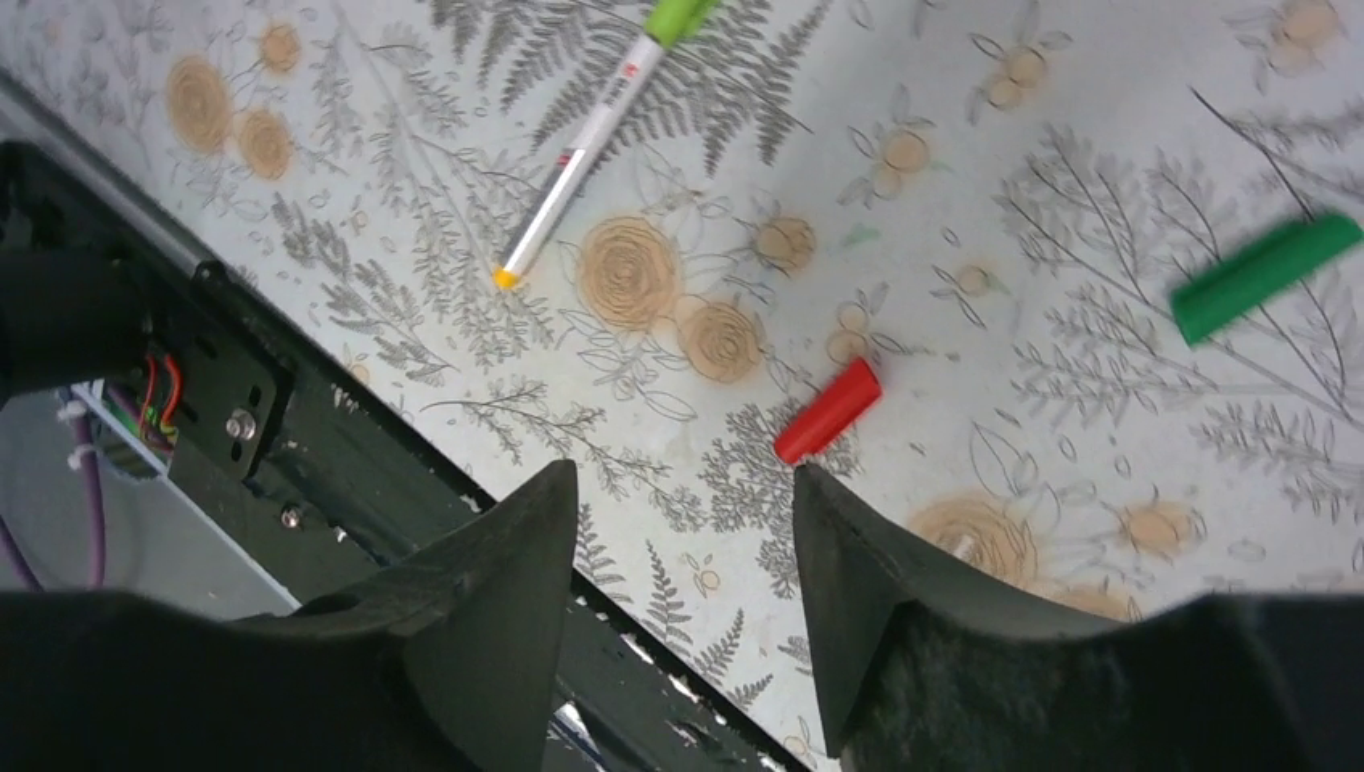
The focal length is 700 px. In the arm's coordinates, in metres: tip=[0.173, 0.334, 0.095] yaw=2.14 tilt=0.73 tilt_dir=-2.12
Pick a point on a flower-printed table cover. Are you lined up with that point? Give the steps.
Flower-printed table cover: at (920, 185)
Going straight down, the gripper lands at: (789, 384)
Offset right in the image ≈ 0.038 m
Offset up in the image ≈ 0.063 m
Image right, in the arm's axes = (cos(yaw), sin(yaw)) = (cos(2.14), sin(2.14)) = (-0.539, 0.842)
Image up, in the arm's axes = (-sin(yaw), cos(yaw)) = (-0.842, -0.539)
Move = offset right · image right + offset up · image up = 0.038 · (-0.539, 0.842) + 0.063 · (-0.842, -0.539) = (-0.074, -0.002) m
Goal = tip + move = (0.173, 0.334) + (-0.074, -0.002) = (0.099, 0.332) m
Distance to move = √((-0.074)² + (-0.002)²) = 0.074 m
Lined up (within 0.02 m)? 0.074 ≥ 0.02, so no
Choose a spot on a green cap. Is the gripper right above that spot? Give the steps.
Green cap: at (1224, 293)
Going straight down, the gripper lands at: (789, 384)
Offset right in the image ≈ 0.114 m
Offset up in the image ≈ 0.036 m
Image right, in the arm's axes = (cos(yaw), sin(yaw)) = (cos(2.14), sin(2.14)) = (-0.539, 0.842)
Image up, in the arm's axes = (-sin(yaw), cos(yaw)) = (-0.842, -0.539)
Move = offset right · image right + offset up · image up = 0.114 · (-0.539, 0.842) + 0.036 · (-0.842, -0.539) = (-0.092, 0.077) m
Goal = tip + move = (0.173, 0.334) + (-0.092, 0.077) = (0.081, 0.411) m
Distance to move = √((-0.092)² + 0.077²) = 0.120 m
Lined up (within 0.02 m)? 0.120 ≥ 0.02, so no
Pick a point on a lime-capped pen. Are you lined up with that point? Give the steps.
Lime-capped pen: at (632, 79)
Going straight down, the gripper lands at: (789, 384)
Offset right in the image ≈ -0.050 m
Offset up in the image ≈ 0.096 m
Image right, in the arm's axes = (cos(yaw), sin(yaw)) = (cos(2.14), sin(2.14)) = (-0.539, 0.842)
Image up, in the arm's axes = (-sin(yaw), cos(yaw)) = (-0.842, -0.539)
Move = offset right · image right + offset up · image up = -0.050 · (-0.539, 0.842) + 0.096 · (-0.842, -0.539) = (-0.054, -0.094) m
Goal = tip + move = (0.173, 0.334) + (-0.054, -0.094) = (0.119, 0.240) m
Distance to move = √((-0.054)² + (-0.094)²) = 0.108 m
Lined up (within 0.02 m)? 0.108 ≥ 0.02, so no
